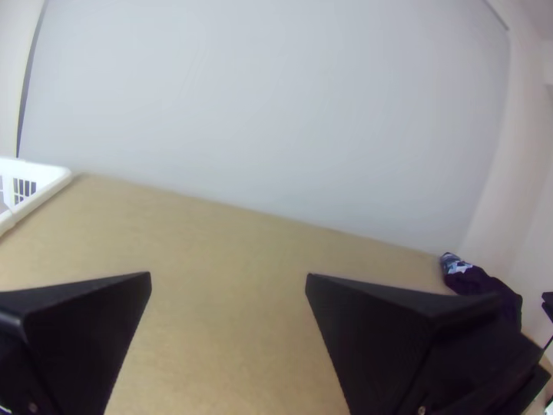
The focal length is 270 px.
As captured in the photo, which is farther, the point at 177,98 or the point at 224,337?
the point at 177,98

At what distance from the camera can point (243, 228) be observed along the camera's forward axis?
1.451 feet

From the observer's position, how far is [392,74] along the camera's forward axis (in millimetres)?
689

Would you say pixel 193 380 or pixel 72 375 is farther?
pixel 193 380

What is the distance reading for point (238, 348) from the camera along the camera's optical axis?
0.21 meters

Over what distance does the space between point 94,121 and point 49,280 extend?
593 millimetres

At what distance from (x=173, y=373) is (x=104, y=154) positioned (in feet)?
2.24

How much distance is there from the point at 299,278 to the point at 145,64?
63.7 cm

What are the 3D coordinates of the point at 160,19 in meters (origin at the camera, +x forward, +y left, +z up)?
(0.525, 0.278, 0.506)

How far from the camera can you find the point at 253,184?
74.7cm

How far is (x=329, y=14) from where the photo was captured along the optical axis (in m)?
0.59

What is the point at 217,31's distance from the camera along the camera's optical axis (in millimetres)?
568

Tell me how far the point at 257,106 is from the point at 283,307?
21.14 inches

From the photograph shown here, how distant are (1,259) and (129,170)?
54.1 cm

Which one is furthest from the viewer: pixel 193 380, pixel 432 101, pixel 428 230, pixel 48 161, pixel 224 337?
pixel 428 230

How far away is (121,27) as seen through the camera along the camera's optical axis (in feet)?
1.66

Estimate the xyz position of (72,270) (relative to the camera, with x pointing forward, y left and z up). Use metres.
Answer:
(0.209, 0.208, -0.067)

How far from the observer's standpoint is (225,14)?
55.5 cm

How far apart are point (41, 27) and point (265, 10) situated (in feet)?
2.28

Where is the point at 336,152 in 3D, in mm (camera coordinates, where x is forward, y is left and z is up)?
(753, -179, 158)

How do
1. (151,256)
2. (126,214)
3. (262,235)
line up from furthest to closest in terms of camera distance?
(262,235) > (126,214) > (151,256)

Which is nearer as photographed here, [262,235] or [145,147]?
[262,235]

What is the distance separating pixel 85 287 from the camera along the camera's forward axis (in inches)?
2.25
